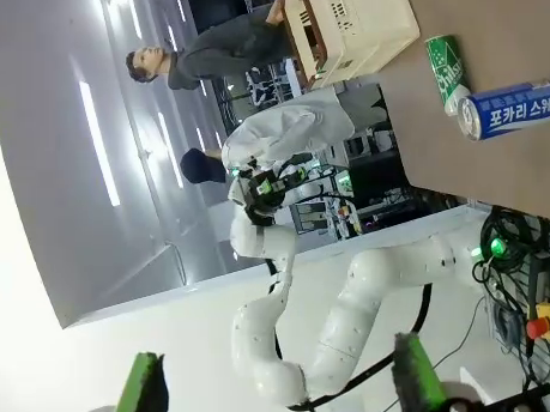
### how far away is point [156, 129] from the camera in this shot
Estimated at 16.3 feet.

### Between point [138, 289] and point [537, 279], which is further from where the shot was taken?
My answer is point [138, 289].

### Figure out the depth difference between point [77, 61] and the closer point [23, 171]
The gap is 3.5 feet.

